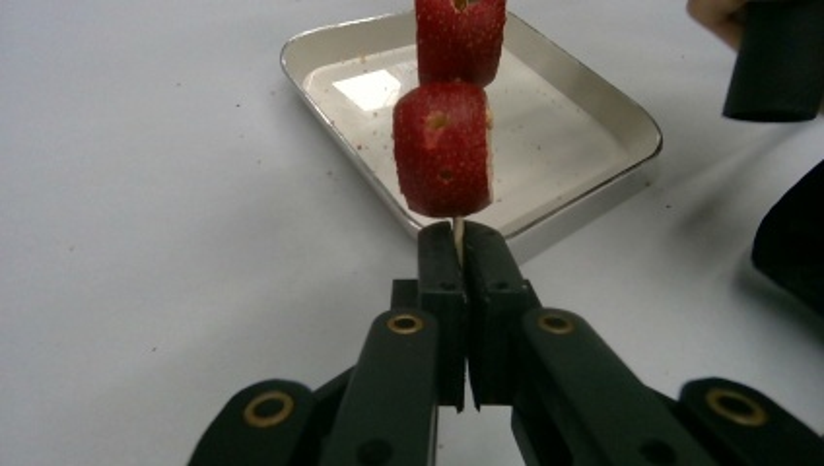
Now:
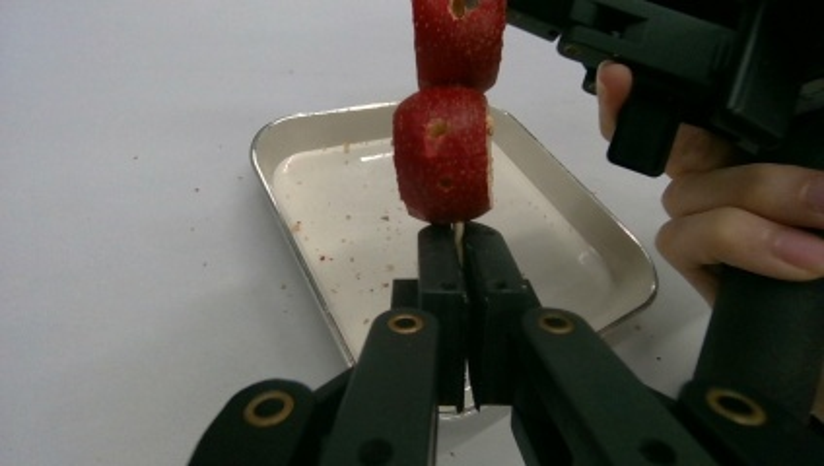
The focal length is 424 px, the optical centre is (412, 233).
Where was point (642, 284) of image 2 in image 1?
[646, 141]
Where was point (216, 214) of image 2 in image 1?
[259, 123]
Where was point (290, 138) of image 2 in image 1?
[311, 53]
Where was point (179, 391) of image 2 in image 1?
[261, 254]
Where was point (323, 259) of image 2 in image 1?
[360, 148]
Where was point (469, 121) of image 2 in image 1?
moved
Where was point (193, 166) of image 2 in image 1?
[230, 87]
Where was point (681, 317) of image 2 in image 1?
[687, 173]
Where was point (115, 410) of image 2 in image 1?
[215, 270]
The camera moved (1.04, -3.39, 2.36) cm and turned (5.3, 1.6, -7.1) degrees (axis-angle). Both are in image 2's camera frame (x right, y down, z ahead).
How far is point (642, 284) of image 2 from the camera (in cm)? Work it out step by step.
In image 1: (646, 141)
Lens distortion: small
Corrected for the turn = (646, 141) rotated by (-5.3, -1.6, 7.1) degrees = (635, 210)
Disparity in y = 210 − 284 = -74 px
Pixels from centre = 210 − 233 = -23 px
Depth = (focal length × move down − pixels from centre × move ahead) / disparity = (424 × (-3.39) − (-23) × 2.36) / (-74) = (-1437.36 − (-54.28)) / (-74) = -1383.08 / (-74) = 18.7 cm
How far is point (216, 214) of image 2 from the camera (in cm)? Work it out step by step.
In image 1: (259, 123)
Lens distortion: small
Corrected for the turn = (259, 123) rotated by (-5.3, -1.6, 7.1) degrees = (261, 145)
Disparity in y = 145 − 214 = -69 px
Pixels from centre = 145 − 233 = -88 px
Depth = (focal length × move down − pixels from centre × move ahead) / disparity = (424 × (-3.39) − (-88) × 2.36) / (-69) = (-1437.36 − (-207.68)) / (-69) = -1229.68 / (-69) = 17.8 cm
